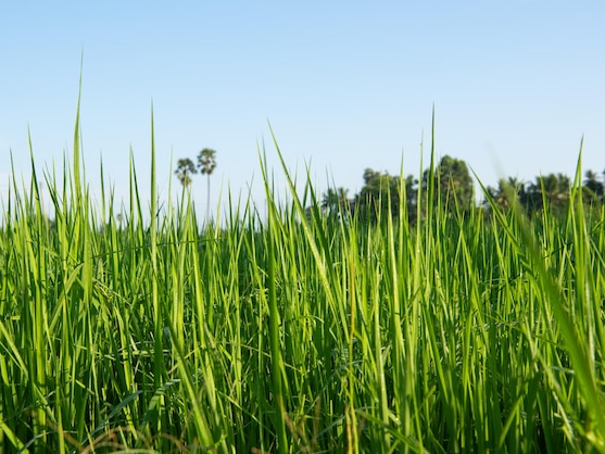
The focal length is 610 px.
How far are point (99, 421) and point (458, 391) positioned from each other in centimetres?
92

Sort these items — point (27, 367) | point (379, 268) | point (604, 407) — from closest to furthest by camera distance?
1. point (604, 407)
2. point (27, 367)
3. point (379, 268)

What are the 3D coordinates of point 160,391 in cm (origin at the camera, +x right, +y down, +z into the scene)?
(-33, 38, 140)

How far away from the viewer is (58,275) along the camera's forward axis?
185cm

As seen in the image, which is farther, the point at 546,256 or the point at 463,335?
the point at 546,256

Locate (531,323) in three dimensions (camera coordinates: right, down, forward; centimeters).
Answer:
(51, 22, 138)

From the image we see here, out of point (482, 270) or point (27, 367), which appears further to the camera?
point (482, 270)

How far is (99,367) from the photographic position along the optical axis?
1903 mm

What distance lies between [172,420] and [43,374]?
35cm

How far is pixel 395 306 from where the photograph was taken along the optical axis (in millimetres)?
1175

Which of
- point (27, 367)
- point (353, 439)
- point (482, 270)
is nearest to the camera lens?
point (353, 439)

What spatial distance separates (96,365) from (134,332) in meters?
0.19

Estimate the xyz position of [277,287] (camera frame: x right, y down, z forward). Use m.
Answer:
(-0.09, 0.22, 2.19)

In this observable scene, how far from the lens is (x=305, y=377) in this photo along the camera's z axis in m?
1.59

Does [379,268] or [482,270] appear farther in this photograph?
[482,270]

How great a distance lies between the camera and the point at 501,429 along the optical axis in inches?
49.8

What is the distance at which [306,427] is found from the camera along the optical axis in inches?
59.6

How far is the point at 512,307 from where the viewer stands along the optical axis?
1989mm

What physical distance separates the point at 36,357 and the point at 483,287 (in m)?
1.41

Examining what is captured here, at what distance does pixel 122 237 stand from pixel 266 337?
4.95ft

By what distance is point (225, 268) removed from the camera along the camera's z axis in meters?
2.88

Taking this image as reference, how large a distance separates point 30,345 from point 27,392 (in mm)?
171

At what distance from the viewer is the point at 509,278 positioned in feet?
6.75
